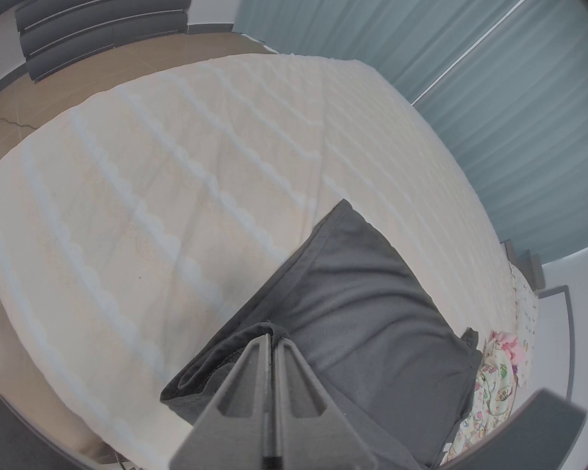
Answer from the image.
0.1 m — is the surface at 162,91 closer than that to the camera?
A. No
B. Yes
A. No
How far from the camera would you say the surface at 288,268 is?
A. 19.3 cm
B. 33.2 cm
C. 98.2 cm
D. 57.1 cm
A. 19.3 cm
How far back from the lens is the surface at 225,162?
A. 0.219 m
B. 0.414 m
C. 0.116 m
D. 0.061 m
A. 0.219 m
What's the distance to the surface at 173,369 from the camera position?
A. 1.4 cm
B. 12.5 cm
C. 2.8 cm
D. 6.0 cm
B. 12.5 cm
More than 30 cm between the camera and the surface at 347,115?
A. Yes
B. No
A. Yes
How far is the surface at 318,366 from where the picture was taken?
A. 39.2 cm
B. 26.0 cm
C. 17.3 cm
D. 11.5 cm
C. 17.3 cm
